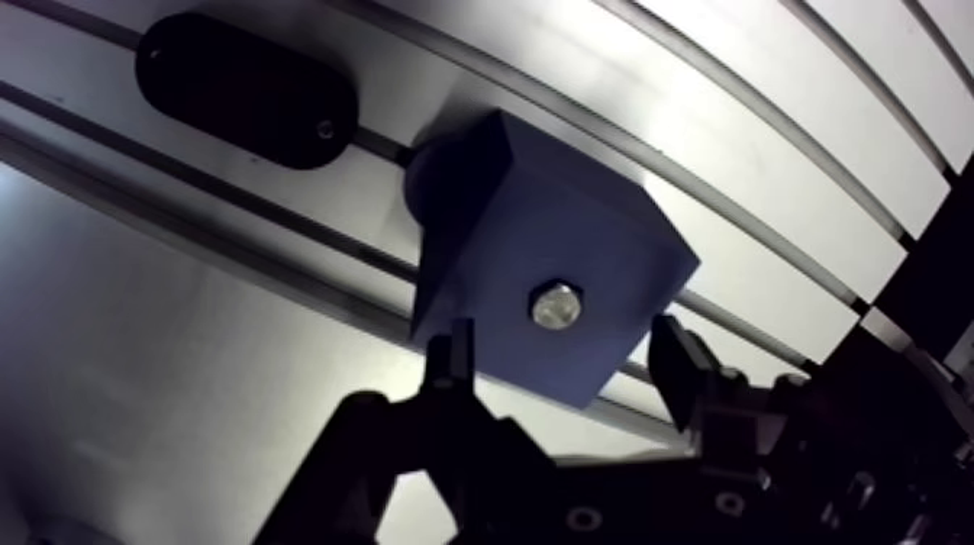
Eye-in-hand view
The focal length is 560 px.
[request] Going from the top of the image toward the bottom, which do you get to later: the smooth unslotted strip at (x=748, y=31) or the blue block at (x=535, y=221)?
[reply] the blue block
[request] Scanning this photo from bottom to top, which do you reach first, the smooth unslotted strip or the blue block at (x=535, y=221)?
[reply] the blue block
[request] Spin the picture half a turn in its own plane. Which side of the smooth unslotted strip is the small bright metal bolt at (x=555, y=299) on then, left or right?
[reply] right
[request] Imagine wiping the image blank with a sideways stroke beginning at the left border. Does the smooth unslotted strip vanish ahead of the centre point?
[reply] no
